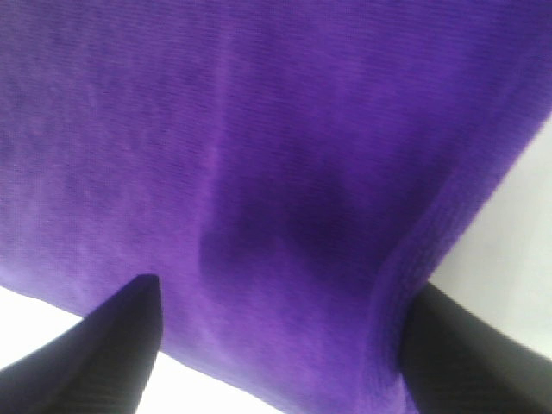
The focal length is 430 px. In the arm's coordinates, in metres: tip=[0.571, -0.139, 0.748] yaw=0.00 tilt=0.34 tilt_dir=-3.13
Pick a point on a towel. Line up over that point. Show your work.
Towel: at (259, 129)
Going straight down, the gripper lands at: (284, 290)
Gap right in the picture ~ -0.008 m
Gap up in the picture ~ 0.047 m
Picture right, in the arm's axes = (cos(yaw), sin(yaw)) = (cos(0.00), sin(0.00)) = (1.000, 0.000)
Picture up, in the arm's axes = (-sin(yaw), cos(yaw)) = (0.000, 1.000)
Move = gap right * picture right + gap up * picture up = -0.008 * (1.000, 0.000) + 0.047 * (0.000, 1.000) = (-0.008, 0.047) m
New position = tip + move = (0.571, -0.139) + (-0.008, 0.047) = (0.563, -0.092) m
Length of the move = sqrt((-0.008)**2 + 0.047**2) = 0.048 m
Lined up before moving (within 0.02 m)? 0.048 >= 0.02, so no
